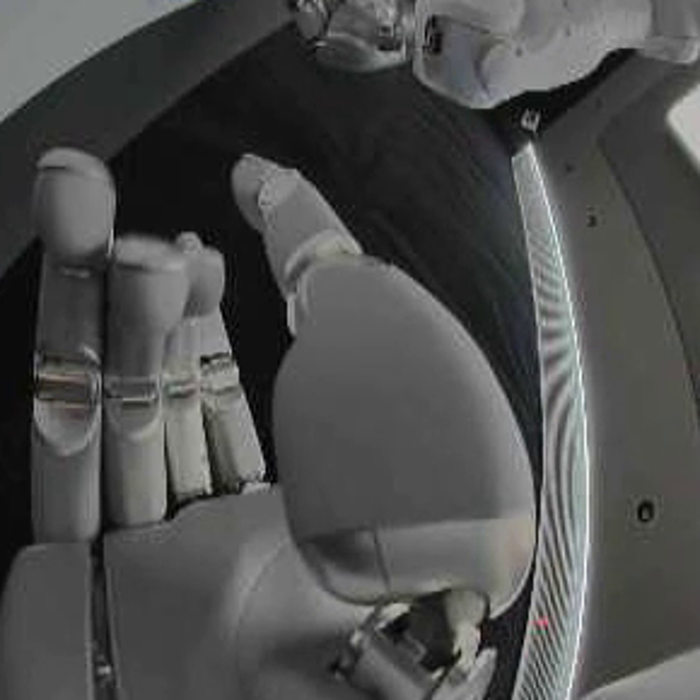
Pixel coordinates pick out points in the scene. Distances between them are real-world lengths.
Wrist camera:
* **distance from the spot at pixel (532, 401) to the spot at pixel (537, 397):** 0.07 m
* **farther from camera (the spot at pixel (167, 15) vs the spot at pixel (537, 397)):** the spot at pixel (537, 397)
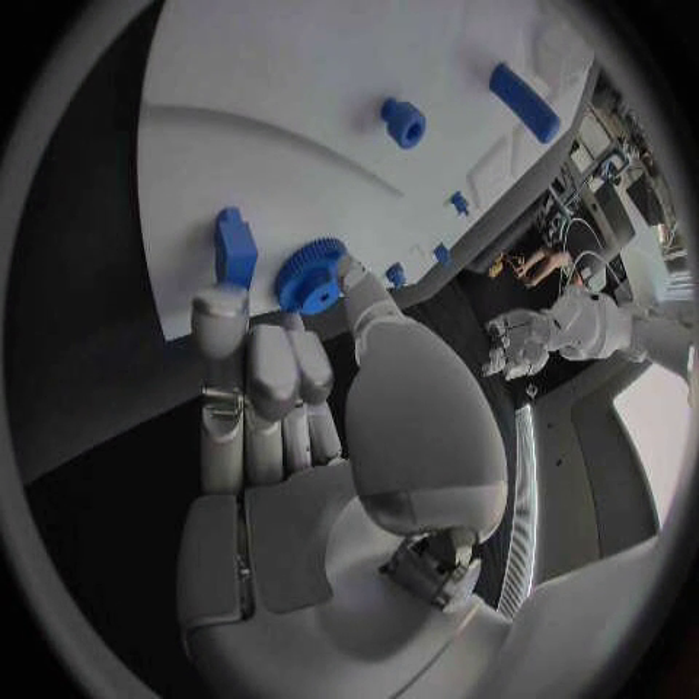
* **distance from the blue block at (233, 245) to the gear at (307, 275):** 0.07 m
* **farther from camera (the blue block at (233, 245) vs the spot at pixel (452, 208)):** the spot at pixel (452, 208)
